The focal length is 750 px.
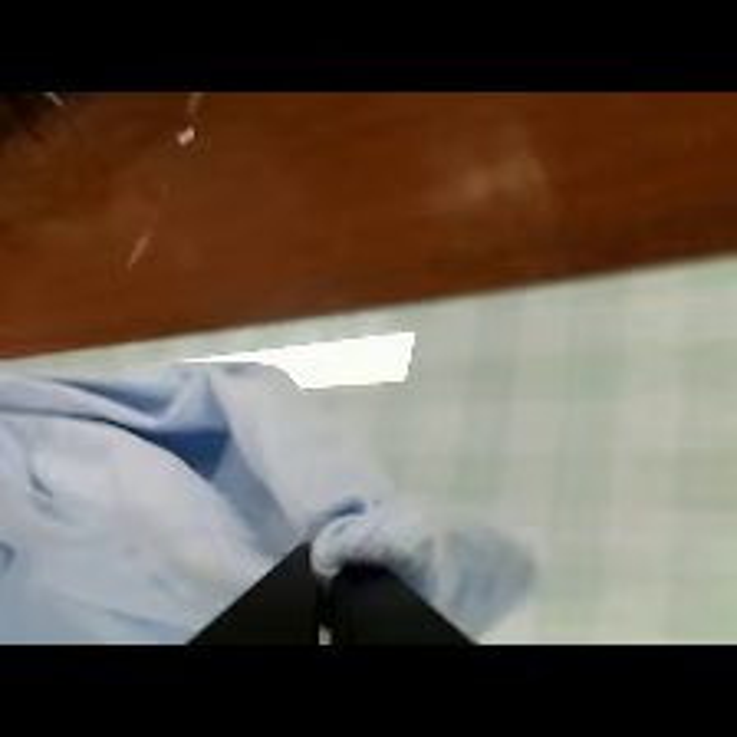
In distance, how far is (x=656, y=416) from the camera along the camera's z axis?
471 mm

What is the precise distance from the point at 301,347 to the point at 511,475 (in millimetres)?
237

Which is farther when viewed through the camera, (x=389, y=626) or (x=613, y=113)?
(x=613, y=113)

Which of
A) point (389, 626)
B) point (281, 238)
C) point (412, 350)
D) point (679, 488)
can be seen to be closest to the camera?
point (389, 626)

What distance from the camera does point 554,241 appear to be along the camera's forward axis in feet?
1.889

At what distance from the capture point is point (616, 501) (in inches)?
18.15

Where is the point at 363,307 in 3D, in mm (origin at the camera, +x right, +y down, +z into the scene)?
(38, -88, 651)

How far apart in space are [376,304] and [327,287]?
0.063 m

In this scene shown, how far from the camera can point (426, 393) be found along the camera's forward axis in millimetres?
572

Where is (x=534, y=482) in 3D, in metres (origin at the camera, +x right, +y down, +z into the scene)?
(0.140, 0.047, 0.493)

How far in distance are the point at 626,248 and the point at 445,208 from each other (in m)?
0.169

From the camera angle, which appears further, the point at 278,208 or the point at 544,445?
the point at 278,208

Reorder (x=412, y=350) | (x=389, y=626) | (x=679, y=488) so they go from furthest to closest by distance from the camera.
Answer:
(x=412, y=350)
(x=679, y=488)
(x=389, y=626)

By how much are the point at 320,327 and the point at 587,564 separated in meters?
0.307

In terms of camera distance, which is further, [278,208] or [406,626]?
[278,208]

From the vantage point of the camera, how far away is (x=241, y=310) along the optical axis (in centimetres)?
73.6

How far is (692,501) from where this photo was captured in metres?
0.438

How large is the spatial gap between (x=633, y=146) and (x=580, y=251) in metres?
0.100

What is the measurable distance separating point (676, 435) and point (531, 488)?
9.2 centimetres

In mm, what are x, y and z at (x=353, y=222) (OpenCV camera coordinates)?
(32, -177, 711)

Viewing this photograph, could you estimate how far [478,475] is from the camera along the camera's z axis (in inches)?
20.30

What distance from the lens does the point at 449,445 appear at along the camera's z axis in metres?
0.539

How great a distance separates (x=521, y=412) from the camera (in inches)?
20.56
